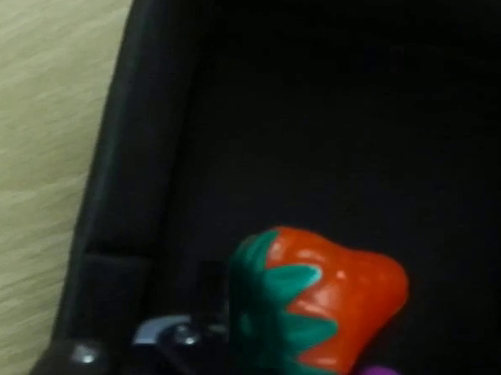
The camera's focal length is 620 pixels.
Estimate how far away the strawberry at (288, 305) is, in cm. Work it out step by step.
Physical span ≈ 3.8 cm
Edge pixels: (229, 286), (377, 334)
Span in the image = √((377 - 229)² + (334 - 286)²) = 156 px
Depth = focal length · physical span / span in the image = 620 · 3.8 / 156 = 15.1 cm
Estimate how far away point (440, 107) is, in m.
0.189
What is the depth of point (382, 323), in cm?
15.6
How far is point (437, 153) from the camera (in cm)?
18.9
